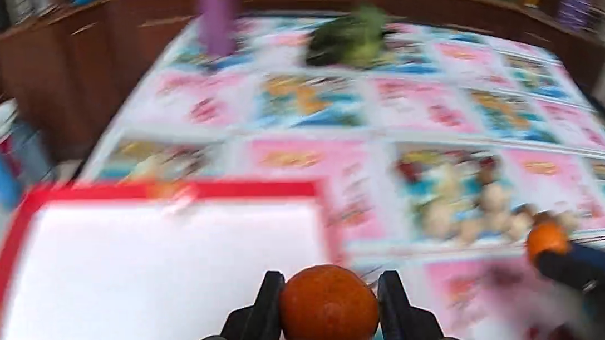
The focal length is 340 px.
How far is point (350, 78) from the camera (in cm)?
44.9
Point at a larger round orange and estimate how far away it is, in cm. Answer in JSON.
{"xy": [328, 310], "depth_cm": 9.2}
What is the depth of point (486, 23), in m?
1.238
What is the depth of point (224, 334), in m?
0.083
